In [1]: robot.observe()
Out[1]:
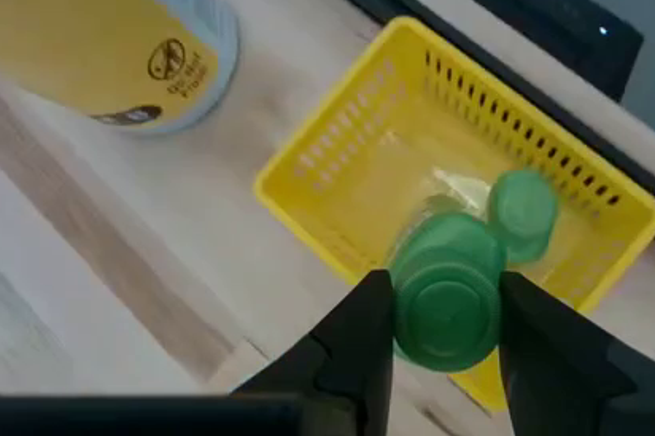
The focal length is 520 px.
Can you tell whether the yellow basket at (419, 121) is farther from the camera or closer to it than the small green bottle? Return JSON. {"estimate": "farther"}
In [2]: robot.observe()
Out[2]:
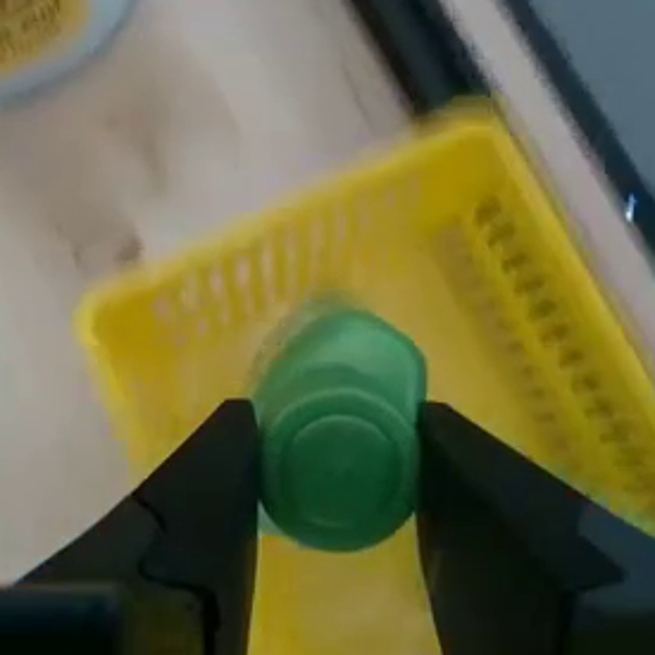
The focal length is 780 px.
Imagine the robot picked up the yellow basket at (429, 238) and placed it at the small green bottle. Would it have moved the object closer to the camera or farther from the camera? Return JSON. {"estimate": "closer"}
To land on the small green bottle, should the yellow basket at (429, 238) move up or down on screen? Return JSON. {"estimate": "down"}
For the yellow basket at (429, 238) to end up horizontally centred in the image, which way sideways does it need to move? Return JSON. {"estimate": "left"}
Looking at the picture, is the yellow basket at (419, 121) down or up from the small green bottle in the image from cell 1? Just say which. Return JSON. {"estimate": "up"}
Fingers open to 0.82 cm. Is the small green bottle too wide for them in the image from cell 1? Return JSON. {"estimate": true}
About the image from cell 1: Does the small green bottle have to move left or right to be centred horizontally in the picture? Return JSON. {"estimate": "left"}
